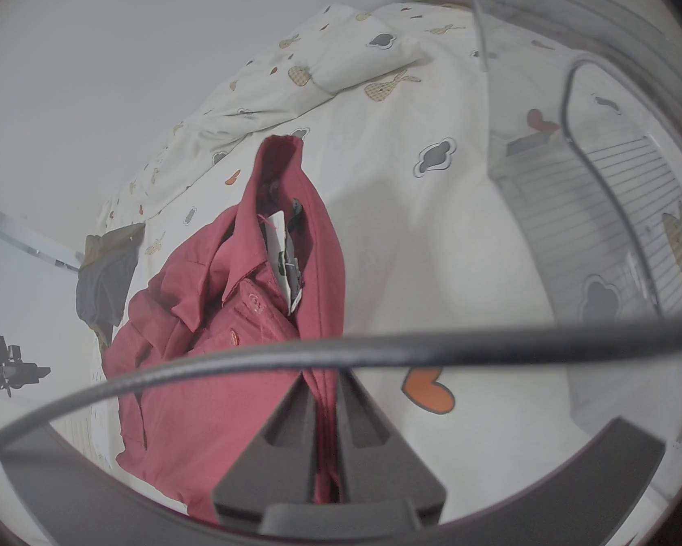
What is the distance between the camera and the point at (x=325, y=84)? 25.7 centimeters
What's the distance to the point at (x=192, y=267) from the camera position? 21.4 centimeters
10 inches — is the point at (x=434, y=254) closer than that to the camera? yep
